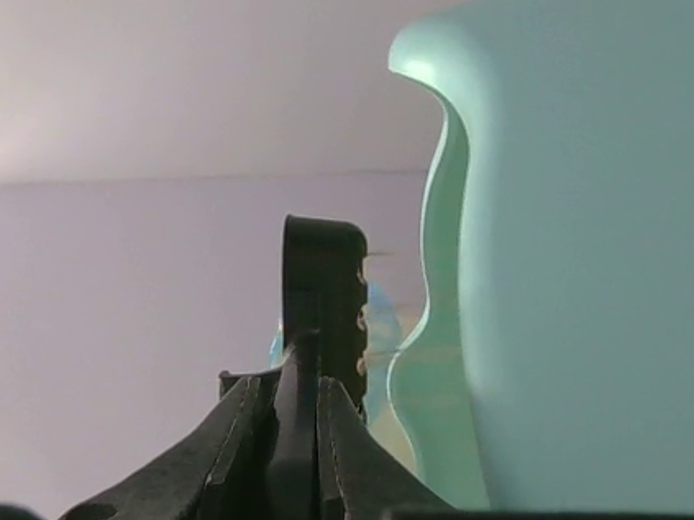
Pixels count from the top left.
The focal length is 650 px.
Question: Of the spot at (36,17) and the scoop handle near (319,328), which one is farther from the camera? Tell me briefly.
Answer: The spot at (36,17), by depth.

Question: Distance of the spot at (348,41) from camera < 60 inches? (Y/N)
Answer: Y

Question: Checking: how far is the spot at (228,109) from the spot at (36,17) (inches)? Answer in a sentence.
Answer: My estimate is 9 inches.

